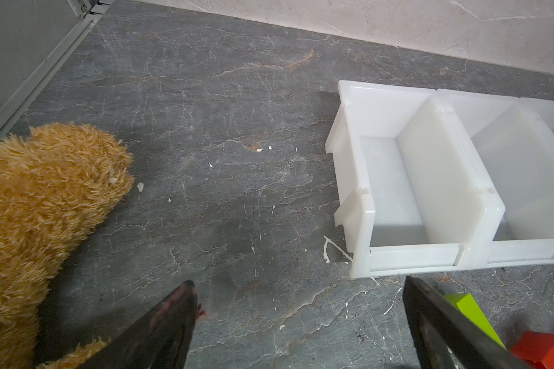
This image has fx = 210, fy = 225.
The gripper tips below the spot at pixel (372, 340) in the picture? No.
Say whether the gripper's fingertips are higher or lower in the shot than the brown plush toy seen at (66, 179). Lower.
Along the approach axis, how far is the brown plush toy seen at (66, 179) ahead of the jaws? 62 mm.
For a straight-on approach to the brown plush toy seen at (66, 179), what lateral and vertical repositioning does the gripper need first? 156 mm to the left, 23 mm up.
